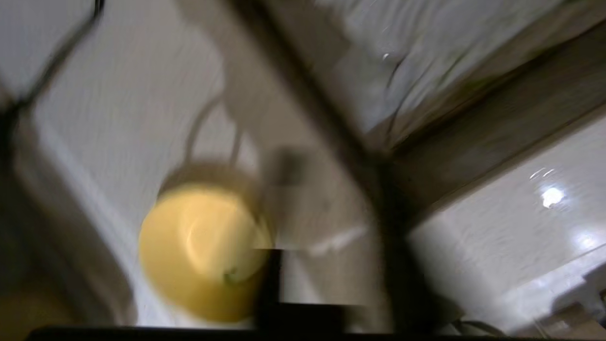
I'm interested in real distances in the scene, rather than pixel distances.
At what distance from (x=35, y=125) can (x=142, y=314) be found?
21.7 cm

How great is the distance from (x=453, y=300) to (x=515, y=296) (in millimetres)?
53

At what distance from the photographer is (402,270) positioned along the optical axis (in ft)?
0.942

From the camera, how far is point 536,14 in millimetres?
410

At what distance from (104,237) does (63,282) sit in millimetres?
61

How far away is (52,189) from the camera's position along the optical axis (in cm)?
31.3

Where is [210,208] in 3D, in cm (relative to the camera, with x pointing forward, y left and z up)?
(27.8, 8.3, -3.3)

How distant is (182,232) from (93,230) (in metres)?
0.109

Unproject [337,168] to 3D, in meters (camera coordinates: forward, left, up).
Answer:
(0.256, -0.028, 0.002)

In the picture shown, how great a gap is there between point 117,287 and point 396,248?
0.942ft

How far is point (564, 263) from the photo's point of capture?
0.267 m

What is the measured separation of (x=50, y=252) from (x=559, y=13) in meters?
0.668

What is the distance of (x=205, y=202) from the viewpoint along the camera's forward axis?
0.276 m

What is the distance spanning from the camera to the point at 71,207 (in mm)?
313

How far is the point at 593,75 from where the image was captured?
1.319 feet

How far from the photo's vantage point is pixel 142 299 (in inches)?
12.78

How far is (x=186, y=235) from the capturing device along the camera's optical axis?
28.6 cm

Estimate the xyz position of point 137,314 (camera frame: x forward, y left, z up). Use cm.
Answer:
(32.9, 17.7, -15.3)
